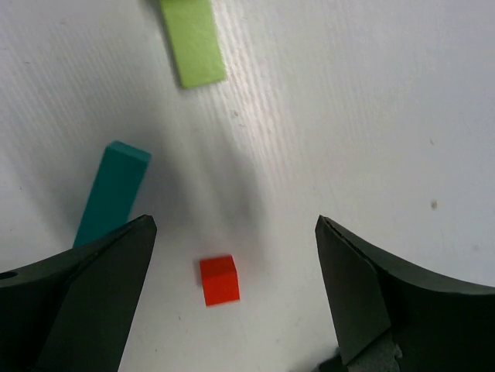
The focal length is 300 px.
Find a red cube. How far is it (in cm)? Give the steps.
Location: (219, 280)
Endpoints: (215, 257), (224, 303)
Size in pixels = sqrt((224 - 215)^2 + (303 - 257)^2) = 47 px
True size ≈ 3.4 cm
Distance = focal length * true size / size in pixels = 300 * 3.4 / 47 = 21.7 cm
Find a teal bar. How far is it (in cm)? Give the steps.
Location: (114, 191)
Endpoints: (90, 192), (132, 207)
Size in pixels = sqrt((132 - 90)^2 + (207 - 192)^2) = 45 px
True size ≈ 2.5 cm
Distance = focal length * true size / size in pixels = 300 * 2.5 / 45 = 16.7 cm
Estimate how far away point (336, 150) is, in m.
0.224
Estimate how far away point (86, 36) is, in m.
0.172
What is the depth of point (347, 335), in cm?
10.6
